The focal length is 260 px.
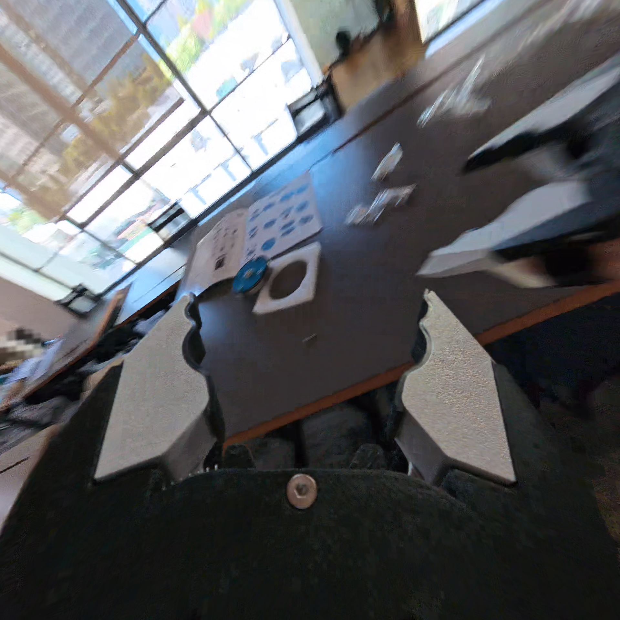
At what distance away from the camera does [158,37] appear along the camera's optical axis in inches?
99.79

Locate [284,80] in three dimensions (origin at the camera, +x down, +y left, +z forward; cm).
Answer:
(-260.7, 28.8, 296.0)

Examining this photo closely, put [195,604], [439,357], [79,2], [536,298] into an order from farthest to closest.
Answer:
1. [79,2]
2. [536,298]
3. [439,357]
4. [195,604]

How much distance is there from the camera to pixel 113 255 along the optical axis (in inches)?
160.91

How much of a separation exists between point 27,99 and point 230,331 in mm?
4130

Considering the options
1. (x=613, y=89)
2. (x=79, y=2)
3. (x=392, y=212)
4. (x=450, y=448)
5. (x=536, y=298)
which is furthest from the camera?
(x=79, y=2)

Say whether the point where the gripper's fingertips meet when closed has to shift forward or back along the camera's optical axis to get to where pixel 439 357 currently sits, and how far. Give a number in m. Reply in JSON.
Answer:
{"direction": "back", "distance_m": 0.067}

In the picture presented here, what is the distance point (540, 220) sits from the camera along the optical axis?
126 millimetres

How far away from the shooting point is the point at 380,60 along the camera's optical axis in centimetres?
249.1

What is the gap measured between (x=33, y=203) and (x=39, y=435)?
10.479 feet

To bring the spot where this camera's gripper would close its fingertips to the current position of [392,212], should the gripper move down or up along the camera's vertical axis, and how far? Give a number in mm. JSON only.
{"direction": "up", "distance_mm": 140}

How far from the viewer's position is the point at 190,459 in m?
0.067

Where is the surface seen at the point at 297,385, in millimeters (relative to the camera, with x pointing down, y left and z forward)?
(97, 16, 334)

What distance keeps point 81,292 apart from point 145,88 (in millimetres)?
2260

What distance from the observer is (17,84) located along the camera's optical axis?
8.440 feet

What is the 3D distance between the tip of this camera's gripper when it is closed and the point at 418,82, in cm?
74.2

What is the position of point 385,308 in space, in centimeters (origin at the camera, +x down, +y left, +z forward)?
(-0.2, -9.4, 32.6)

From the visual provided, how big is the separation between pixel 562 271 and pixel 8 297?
595.0cm

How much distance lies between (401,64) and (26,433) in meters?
6.912

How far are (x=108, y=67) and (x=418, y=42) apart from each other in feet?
9.947

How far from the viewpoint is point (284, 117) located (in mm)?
3196

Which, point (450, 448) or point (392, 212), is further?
point (392, 212)

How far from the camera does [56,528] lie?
0.049 metres

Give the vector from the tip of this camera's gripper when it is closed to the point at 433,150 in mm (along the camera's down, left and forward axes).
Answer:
(-258, -211, 291)

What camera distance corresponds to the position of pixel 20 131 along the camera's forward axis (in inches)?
110.82

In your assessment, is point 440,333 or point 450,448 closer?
point 450,448

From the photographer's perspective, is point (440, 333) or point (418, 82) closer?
point (440, 333)
